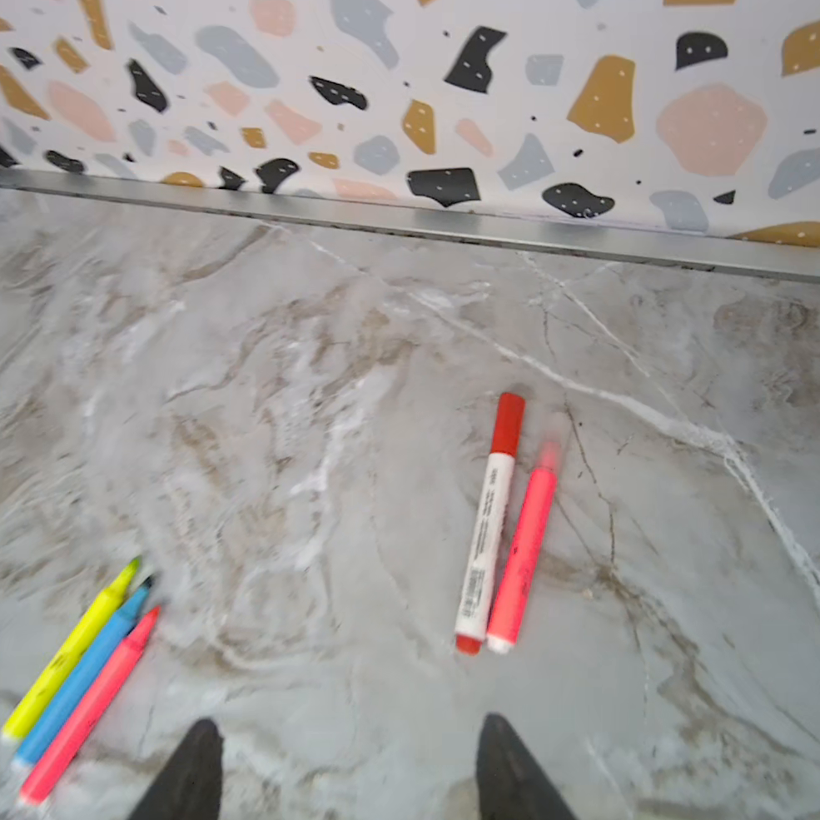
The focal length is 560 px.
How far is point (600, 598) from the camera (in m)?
0.304
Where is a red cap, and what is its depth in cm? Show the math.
Location: (509, 420)
Edges: (503, 453), (514, 393)
Span in the image = √((514 − 503)² + (453 − 393)²) = 61 px
True span ≈ 3.6 cm
Depth = focal length × true span ÷ span in the image = 560 × 3.6 ÷ 61 = 33.0 cm
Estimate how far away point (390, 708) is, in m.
0.307
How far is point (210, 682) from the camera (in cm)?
33.5
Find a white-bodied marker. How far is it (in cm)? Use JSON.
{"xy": [485, 537], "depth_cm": 31.6}
